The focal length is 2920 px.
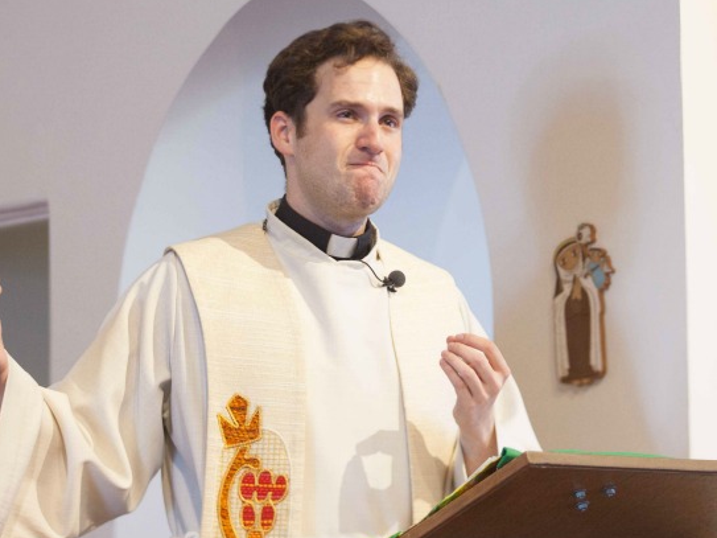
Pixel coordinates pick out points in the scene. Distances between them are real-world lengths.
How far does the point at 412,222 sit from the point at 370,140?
529cm

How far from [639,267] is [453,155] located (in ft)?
12.1

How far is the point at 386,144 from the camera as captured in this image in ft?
23.3

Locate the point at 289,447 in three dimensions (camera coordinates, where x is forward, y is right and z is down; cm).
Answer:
(683, -16, 42)

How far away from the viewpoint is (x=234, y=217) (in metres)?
12.3

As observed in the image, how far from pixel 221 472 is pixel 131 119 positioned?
16.4 feet

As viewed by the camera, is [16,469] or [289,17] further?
[289,17]

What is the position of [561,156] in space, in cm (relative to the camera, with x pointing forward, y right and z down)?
(893, 62, -34)

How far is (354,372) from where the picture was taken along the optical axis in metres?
7.12

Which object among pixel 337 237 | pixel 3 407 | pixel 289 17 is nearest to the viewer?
pixel 3 407

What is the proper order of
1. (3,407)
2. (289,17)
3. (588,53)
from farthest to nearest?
(289,17)
(588,53)
(3,407)

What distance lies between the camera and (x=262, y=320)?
7121mm

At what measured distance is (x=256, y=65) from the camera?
11.7m

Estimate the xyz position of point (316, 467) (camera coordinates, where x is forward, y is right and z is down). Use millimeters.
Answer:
(6854, -99, 464)

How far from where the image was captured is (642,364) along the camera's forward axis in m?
8.46

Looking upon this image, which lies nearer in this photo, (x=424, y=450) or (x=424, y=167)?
(x=424, y=450)

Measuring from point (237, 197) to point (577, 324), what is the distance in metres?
3.85

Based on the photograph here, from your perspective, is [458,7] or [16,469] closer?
[16,469]

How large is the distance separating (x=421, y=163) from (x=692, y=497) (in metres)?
7.38

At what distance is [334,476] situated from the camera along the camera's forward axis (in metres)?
6.85

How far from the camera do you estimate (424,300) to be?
759 centimetres

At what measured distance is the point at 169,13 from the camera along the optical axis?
37.5 ft

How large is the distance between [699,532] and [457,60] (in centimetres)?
435
